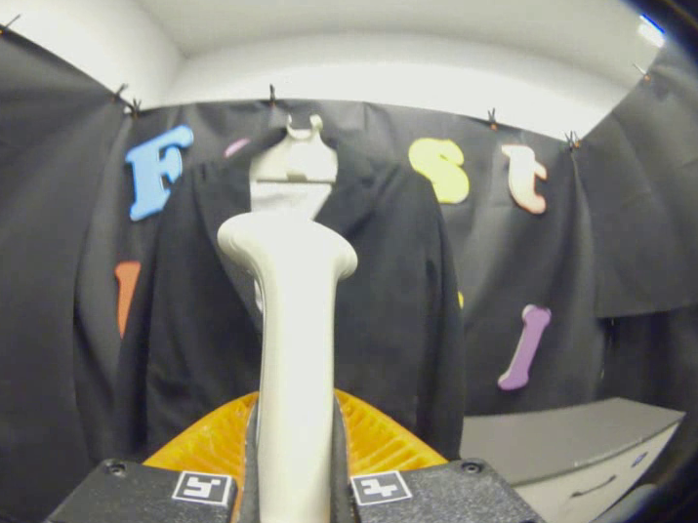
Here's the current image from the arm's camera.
distance the dark jacket at (389, 301) to the white garment steamer at (293, 341)	27 centimeters
3D distance between pixel (355, 312) and pixel (414, 458)	30 centimeters
distance camera to pixel (154, 336)	35 centimeters
distance camera to the white garment steamer at (293, 341)	12 centimeters
dist pixel (190, 382) to pixel (154, 336)	9 centimeters
pixel (190, 382) or pixel (414, 458) farther away	pixel (190, 382)
